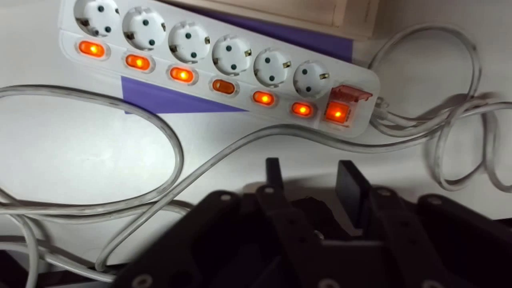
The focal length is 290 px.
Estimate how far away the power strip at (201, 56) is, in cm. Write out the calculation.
Real size ≈ 31.4 cm
Edges: (60, 15), (373, 107)
Size in pixels = √((373 − 60)² + (107 − 15)²) = 326 px
Depth = focal length × real size ÷ size in pixels = 290 × 31.4 ÷ 326 = 27.9 cm
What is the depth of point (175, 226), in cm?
10.0
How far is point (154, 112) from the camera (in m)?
0.33
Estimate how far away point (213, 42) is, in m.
0.28
